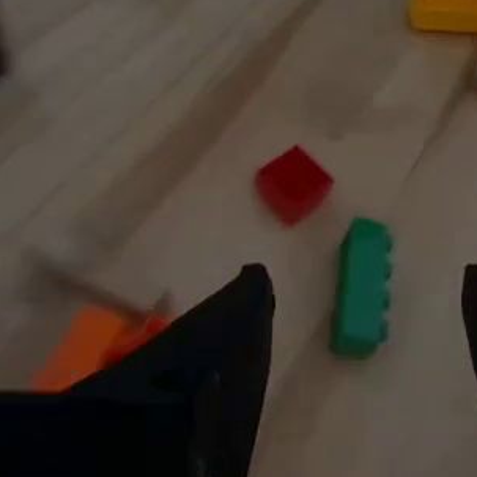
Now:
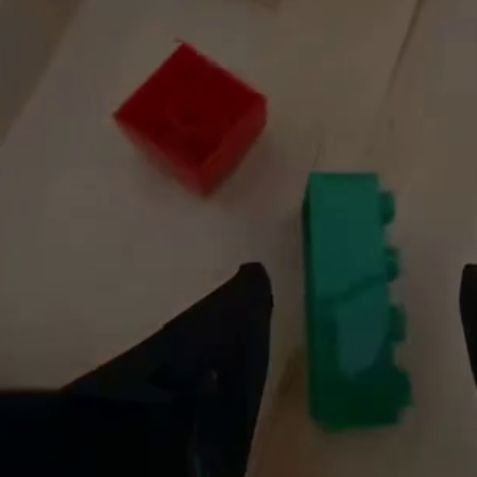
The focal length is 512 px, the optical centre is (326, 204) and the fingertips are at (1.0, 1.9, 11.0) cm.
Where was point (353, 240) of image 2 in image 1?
[370, 253]
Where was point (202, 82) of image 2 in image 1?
[304, 165]
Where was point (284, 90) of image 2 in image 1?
[342, 180]
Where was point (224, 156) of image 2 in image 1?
[307, 204]
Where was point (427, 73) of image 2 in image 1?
[423, 186]
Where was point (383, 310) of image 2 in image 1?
[379, 294]
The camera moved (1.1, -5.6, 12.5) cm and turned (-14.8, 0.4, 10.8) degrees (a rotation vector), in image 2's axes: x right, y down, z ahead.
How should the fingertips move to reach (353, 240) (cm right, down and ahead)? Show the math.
In image 1: (370, 253)
Lens distortion: small
Without the rotation = (370, 253) rotated by (14.8, -0.4, -10.8) degrees = (363, 112)
Disparity in y = 112 - 240 = -128 px
Pixels from centre = 112 - 204 = -92 px
Depth = (focal length · move down - pixels from centre · move ahead) / disparity = (512 · (-5.6) - (-92) · 12.5) / (-128) = (-2867.2 - (-1150)) / (-128) = -1717.2 / (-128) = 13.4 cm
Right of the camera = (x - centre x) · depth / focal length = (353 - 326) · 13.4 / 512 = 0.7 cm
Down from the camera = (y - centre y) · depth / focal length = (240 - 204) · 13.4 / 512 = 0.9 cm
Offset = (right, down, depth) - fingertips = (0.7, 0.9, 13.4) - (1.0, 1.9, 11.0) = (-0.3, -1.0, 2.4) cm
Would the fingertips close on that exact spot? no
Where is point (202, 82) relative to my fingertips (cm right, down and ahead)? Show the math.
In image 1: (304, 165)
Lens distortion: small
Without the rotation = (304, 165) rotated by (14.8, -0.4, -10.8) degrees = (279, 33)
Disparity in x = 279 - 202 = 77 px
Pixels from centre = 279 - 326 = -47 px
Depth = (focal length · move right - pixels from centre · move ahead) / disparity = (512 · 1.1 - (-47) · 12.5) / 77 = (563.2 - (-587.5)) / 77 = 1150.7 / 77 = 14.9 cm
Right of the camera = (x - centre x) · depth / focal length = (202 - 326) · 14.9 / 512 = -3.6 cm
Down from the camera = (y - centre y) · depth / focal length = (82 - 204) · 14.9 / 512 = -3.6 cm
Offset = (right, down, depth) - fingertips = (-3.6, -3.6, 14.9) - (1.0, 1.9, 11.0) = (-4.6, -5.5, 3.9) cm
Would the fingertips close on that exact spot? no
